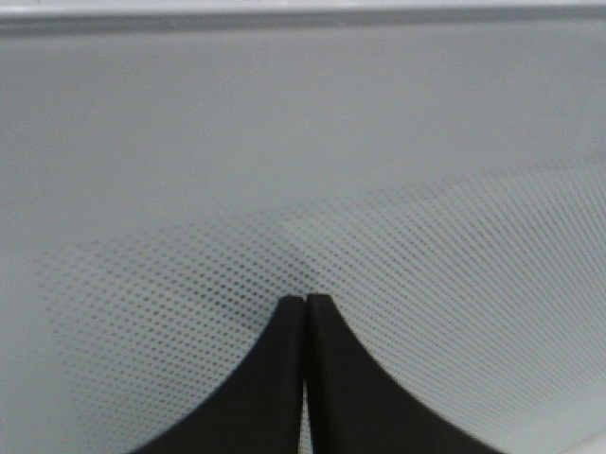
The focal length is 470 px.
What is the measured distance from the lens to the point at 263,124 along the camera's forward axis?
0.123 metres

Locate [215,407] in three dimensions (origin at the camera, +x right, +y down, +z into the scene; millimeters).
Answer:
(-13, 30, 71)

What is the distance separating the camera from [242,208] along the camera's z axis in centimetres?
12.8

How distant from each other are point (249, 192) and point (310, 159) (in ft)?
0.063

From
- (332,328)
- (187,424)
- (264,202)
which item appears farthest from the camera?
(264,202)

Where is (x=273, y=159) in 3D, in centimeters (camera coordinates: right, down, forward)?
(-0.8, -1.3, 12.6)

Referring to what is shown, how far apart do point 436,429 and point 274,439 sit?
0.022 metres

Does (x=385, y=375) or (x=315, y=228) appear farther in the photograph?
(x=315, y=228)

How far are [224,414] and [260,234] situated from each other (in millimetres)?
67

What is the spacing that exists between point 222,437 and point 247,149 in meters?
0.076

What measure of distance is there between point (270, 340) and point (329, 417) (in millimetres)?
27

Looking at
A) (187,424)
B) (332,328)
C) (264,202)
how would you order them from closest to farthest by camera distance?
(187,424) < (332,328) < (264,202)

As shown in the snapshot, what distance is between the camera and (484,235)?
160mm

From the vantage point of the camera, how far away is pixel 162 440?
0.202 ft

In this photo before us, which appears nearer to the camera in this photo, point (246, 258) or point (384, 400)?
point (384, 400)

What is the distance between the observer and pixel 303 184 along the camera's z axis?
0.131 m

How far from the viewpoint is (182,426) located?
65 mm

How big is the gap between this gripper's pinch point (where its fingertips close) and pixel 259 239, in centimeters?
2.8

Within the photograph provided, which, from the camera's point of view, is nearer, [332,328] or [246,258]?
[332,328]

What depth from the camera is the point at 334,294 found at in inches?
5.81

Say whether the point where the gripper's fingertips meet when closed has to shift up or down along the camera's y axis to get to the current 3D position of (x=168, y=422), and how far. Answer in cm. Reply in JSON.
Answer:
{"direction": "down", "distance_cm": 3.3}

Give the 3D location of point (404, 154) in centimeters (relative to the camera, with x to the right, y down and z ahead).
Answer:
(3.1, -1.5, 14.0)

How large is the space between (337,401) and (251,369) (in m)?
0.018

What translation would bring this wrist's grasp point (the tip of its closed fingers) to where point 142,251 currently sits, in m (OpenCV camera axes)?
(-0.041, -0.020, 0.001)

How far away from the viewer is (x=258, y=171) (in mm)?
126

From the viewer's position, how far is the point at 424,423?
0.066 metres

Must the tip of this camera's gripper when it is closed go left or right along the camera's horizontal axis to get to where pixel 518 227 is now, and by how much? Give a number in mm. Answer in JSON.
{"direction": "right", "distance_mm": 76}
